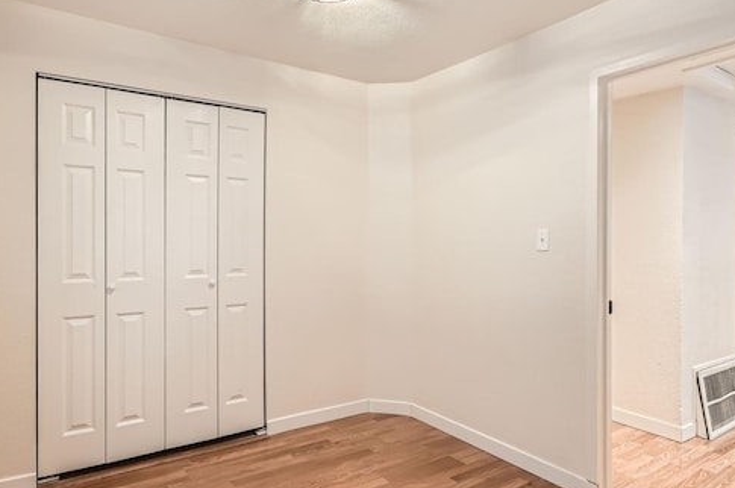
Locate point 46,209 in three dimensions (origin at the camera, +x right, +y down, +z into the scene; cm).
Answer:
(-169, -18, 256)

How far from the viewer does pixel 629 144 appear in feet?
11.9

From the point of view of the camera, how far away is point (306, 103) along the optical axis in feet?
11.5

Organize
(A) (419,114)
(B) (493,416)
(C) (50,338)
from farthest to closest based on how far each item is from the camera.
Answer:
1. (A) (419,114)
2. (B) (493,416)
3. (C) (50,338)

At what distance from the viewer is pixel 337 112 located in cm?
363

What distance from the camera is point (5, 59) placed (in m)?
2.47

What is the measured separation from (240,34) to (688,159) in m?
3.03

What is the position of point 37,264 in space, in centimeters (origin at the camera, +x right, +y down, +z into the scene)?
(-173, 11, 253)

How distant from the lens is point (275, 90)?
132 inches

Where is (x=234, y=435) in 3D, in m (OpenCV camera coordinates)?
(-0.88, 1.27, 3.20)

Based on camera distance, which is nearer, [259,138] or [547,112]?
[547,112]

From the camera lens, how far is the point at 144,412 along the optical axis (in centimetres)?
285

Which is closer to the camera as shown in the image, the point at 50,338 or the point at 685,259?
the point at 50,338

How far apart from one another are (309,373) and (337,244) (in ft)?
3.12

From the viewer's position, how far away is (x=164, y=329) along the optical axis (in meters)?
2.91

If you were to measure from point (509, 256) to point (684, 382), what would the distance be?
5.11ft

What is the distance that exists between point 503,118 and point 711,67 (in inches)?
53.9

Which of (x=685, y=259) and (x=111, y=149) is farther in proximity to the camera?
(x=685, y=259)

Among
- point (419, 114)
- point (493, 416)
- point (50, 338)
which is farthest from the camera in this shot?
point (419, 114)

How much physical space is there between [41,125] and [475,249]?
2572 millimetres

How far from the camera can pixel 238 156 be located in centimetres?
319

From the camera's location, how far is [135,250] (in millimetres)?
2822

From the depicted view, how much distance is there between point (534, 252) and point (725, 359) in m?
2.05
